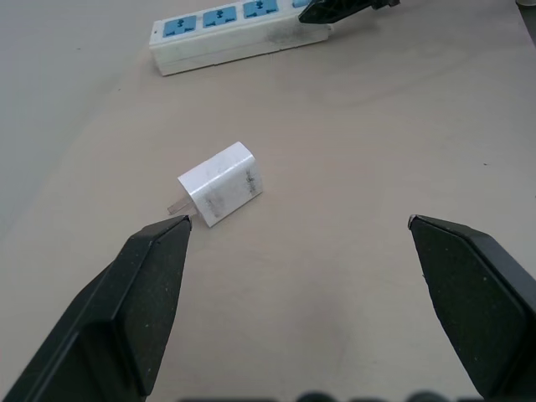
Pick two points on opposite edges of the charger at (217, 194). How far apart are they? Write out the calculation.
Real size ≈ 3.8 cm
Edges: (199, 164), (229, 213)
Apparent size = √((229 - 199)² + (213 - 164)²) = 57 px
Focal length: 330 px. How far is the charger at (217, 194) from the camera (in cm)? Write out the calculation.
Distance = focal length · real size / apparent size = 330 · 3.8 / 57 = 22.0 cm
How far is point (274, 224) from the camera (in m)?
0.210
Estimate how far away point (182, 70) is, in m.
0.346
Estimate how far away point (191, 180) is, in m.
0.202
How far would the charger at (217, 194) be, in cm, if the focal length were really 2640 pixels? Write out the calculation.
Distance = focal length · real size / apparent size = 2640 · 3.8 / 57 = 176.0 cm
